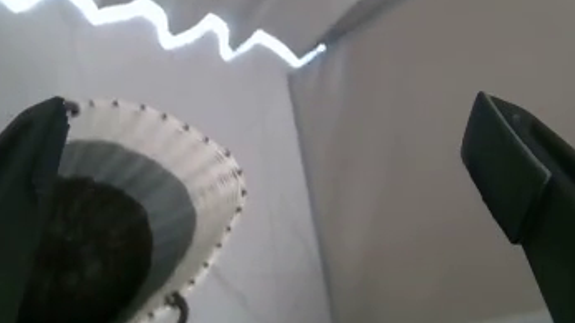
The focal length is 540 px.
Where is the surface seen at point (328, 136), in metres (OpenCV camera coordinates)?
(0.109, -0.071, 1.531)

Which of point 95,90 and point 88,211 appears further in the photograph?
point 95,90

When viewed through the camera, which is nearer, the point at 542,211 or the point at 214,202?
the point at 542,211

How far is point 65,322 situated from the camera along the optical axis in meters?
1.06

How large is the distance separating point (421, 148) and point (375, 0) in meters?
0.43

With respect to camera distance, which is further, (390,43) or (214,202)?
(390,43)

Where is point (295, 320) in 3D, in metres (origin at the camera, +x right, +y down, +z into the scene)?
(0.014, 0.395, 1.381)

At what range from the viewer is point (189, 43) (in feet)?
4.81

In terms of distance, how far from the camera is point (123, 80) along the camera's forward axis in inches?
52.11

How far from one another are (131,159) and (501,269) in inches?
29.67

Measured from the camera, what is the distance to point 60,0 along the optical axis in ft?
4.21

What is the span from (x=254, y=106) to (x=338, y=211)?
1.217ft

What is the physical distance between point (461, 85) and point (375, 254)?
451mm

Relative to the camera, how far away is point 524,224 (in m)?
0.16

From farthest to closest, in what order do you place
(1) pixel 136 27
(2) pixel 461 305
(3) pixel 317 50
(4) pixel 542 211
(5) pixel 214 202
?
(3) pixel 317 50 > (1) pixel 136 27 > (2) pixel 461 305 > (5) pixel 214 202 > (4) pixel 542 211

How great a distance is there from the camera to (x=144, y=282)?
3.407 ft

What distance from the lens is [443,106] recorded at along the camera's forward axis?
1.27m

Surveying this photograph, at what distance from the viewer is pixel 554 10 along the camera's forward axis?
1094mm

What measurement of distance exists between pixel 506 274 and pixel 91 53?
1051 mm

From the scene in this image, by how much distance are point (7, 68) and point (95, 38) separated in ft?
0.77

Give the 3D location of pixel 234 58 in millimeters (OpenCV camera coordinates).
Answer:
(-157, -297, 1536)

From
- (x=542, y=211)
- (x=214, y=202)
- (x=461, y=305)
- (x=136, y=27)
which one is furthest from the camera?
(x=136, y=27)

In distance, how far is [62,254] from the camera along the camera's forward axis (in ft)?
3.56
